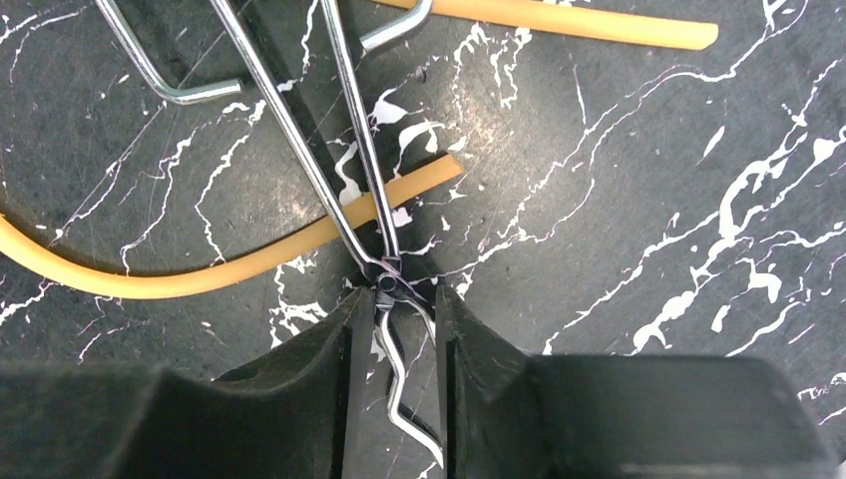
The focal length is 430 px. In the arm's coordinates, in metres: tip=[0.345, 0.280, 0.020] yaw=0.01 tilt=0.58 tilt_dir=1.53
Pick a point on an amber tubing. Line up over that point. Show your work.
Amber tubing: pixel (101, 283)
Going straight down, the gripper lands at: (401, 291)
Error right in the image ≈ -0.100 m
Error up in the image ≈ 0.005 m
Image right, in the arm's axes = (cos(yaw), sin(yaw)) = (cos(0.01), sin(0.01)) = (1.000, 0.010)
Image up, in the arm's axes = (-sin(yaw), cos(yaw)) = (-0.010, 1.000)
Move = error right × image right + error up × image up = -0.100 × (1.000, 0.010) + 0.005 × (-0.010, 1.000) = (-0.100, 0.004) m
Goal = tip + move = (0.345, 0.280) + (-0.100, 0.004) = (0.245, 0.284) m
Distance to move = √((-0.100)² + 0.004²) = 0.100 m
Lined up to begin with (within 0.02 m)? 0.100 ≥ 0.02, so no
